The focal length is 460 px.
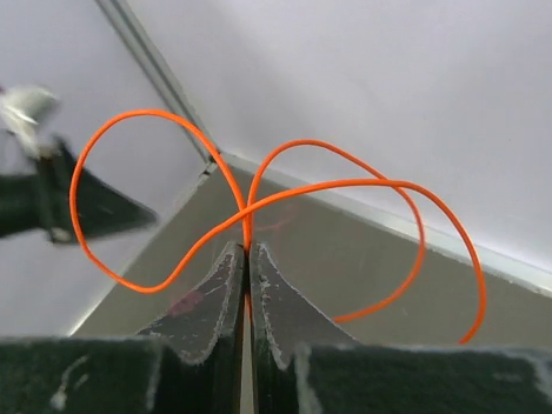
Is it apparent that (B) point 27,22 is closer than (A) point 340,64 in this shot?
No

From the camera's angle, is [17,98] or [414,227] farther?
[414,227]

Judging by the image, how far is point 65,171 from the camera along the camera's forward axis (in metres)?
0.401

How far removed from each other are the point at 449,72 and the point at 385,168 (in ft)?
0.651

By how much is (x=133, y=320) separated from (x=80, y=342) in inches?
28.24

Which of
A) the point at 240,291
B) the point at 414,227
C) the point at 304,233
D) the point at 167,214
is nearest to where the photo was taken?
the point at 240,291

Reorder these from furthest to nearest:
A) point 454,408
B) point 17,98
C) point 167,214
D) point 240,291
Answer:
point 167,214
point 17,98
point 240,291
point 454,408

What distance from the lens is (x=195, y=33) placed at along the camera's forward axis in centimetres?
62.2

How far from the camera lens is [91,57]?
676 mm

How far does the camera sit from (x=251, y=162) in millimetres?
831

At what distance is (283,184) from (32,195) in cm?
44.3

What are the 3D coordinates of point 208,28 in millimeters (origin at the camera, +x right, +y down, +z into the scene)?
(-88, -235, 594)

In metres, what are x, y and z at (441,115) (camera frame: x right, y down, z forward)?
(0.166, -0.092, 0.464)

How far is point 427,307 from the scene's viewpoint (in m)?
0.565

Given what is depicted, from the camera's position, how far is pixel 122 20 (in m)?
0.675

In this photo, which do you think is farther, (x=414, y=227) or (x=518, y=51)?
(x=414, y=227)

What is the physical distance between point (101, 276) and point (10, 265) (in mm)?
142

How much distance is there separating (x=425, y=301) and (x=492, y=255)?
102 millimetres

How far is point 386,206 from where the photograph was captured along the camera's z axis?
665mm

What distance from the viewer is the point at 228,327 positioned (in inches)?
3.26

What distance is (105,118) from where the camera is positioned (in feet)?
2.394

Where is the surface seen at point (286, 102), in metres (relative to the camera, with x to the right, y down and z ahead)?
(0.014, -0.142, 0.623)

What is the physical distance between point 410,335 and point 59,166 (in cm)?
42.4
